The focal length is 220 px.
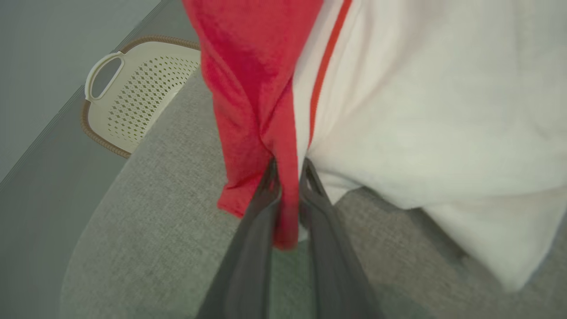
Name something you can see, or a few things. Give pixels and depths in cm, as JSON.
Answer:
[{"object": "cream perforated basket", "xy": [151, 93], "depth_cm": 51.7}]

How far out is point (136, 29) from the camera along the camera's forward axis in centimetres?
53.7

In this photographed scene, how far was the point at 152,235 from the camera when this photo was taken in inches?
4.76

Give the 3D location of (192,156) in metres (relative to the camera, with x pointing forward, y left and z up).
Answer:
(0.131, 0.054, -0.003)

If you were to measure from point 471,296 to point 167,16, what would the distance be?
77.1 centimetres

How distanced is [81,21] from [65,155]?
31.6 cm

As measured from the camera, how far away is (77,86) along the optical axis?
0.493m

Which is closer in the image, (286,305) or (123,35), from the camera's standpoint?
(286,305)

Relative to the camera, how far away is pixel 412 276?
0.088 metres

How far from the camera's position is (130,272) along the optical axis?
11.9 cm

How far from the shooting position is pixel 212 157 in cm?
12.6

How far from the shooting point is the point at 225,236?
0.108 meters

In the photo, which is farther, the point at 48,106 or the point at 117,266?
the point at 48,106

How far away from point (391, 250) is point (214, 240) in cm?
8.3

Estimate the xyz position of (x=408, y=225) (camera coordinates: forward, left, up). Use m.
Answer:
(0.096, -0.057, -0.033)

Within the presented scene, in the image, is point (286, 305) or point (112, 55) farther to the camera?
point (112, 55)

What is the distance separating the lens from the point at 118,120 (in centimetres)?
46.0

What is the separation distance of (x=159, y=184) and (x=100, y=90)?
0.431 m
